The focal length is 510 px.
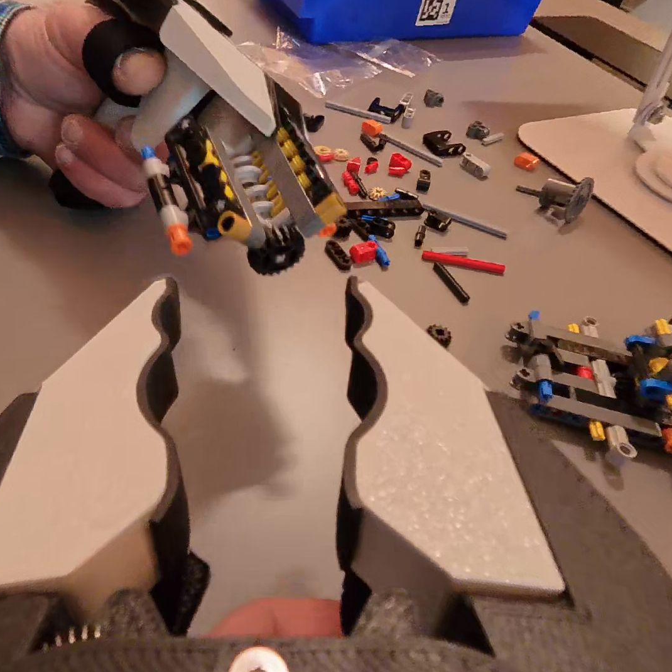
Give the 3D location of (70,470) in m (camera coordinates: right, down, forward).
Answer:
(-0.040, 0.020, 0.071)

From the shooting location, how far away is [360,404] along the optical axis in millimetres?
113

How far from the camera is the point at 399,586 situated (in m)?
0.072

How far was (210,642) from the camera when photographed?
51 millimetres

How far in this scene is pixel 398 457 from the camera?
82 millimetres

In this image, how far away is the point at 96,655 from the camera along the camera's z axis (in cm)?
4.8

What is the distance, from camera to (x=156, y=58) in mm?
203

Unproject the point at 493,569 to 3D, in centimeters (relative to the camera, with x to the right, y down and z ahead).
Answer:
(1.9, 2.9, 6.8)

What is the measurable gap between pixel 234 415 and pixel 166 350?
12.0cm

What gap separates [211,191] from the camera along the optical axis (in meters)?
0.161

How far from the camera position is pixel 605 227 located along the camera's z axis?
1.188ft

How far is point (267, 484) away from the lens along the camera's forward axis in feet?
0.647

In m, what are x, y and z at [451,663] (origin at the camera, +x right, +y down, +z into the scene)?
(0.011, 0.033, 0.053)
